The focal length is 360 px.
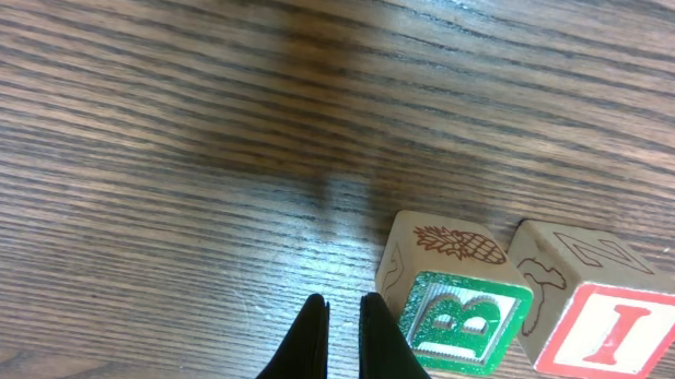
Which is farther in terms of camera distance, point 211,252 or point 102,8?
point 211,252

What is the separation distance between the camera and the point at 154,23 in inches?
3.46

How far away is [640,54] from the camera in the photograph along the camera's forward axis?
8.8 cm

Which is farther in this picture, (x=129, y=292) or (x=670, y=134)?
(x=129, y=292)

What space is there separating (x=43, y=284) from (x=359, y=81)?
12.7cm

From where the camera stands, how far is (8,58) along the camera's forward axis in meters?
0.09

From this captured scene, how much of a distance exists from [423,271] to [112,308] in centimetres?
11.2

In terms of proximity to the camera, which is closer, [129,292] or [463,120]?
[463,120]

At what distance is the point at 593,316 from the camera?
8.4 centimetres

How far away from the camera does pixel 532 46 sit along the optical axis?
0.288 feet

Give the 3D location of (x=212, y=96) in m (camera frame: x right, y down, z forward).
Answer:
(-0.033, -0.025, 0.095)

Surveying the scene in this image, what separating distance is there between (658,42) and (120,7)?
0.13 metres

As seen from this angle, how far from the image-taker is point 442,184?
0.10 metres

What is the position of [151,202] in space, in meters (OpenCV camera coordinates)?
(-0.057, 0.004, 0.108)

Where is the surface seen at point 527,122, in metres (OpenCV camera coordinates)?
(0.052, -0.018, 0.096)

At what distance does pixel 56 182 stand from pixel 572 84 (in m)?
0.15

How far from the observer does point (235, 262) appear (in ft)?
0.38

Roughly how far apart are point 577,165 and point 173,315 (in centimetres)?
13.9

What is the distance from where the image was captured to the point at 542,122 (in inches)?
3.76

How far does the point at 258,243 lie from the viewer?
4.45 inches
